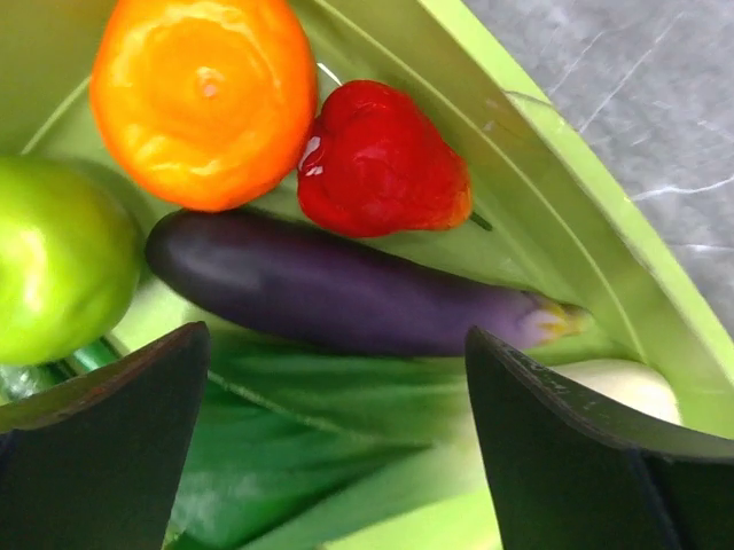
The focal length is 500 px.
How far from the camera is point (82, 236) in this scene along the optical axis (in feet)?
0.54

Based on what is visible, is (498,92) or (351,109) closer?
(498,92)

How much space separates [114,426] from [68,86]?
16.3cm

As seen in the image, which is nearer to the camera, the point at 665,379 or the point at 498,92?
the point at 498,92

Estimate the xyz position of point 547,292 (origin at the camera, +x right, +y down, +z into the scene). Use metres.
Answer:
(0.087, 0.009, 0.239)

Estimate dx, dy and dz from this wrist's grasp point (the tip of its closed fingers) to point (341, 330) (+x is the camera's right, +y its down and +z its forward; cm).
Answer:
(-0.1, 0.4, 4.8)

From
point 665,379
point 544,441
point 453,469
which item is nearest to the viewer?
point 544,441

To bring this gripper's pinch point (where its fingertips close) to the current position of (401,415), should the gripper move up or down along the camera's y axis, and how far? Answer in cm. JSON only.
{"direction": "down", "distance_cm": 3.5}

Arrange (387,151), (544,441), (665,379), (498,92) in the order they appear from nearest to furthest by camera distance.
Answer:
(544,441) → (498,92) → (387,151) → (665,379)

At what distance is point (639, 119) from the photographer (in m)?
0.23

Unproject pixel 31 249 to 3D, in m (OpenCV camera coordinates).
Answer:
(-0.109, -0.008, 0.157)

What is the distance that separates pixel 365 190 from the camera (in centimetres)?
17.3

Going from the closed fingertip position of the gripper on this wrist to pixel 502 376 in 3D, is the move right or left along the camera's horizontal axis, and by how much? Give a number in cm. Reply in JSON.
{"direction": "right", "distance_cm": 4.0}

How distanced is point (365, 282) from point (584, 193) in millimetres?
84

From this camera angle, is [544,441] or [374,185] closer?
[544,441]

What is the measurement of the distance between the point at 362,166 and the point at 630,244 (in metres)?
0.09

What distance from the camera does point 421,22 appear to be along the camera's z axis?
5.85 inches

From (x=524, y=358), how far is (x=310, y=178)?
104 mm

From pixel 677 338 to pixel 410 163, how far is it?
125 mm

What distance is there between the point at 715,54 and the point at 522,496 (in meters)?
0.23

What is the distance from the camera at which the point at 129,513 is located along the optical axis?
0.320ft

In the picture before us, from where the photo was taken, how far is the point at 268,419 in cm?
17.8

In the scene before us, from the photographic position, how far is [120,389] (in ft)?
0.31

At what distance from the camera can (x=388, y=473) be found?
7.15 inches

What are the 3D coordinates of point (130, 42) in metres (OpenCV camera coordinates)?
(-0.075, -0.073, 0.154)

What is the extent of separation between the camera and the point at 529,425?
96 millimetres

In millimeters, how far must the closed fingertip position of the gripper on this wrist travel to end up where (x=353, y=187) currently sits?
55
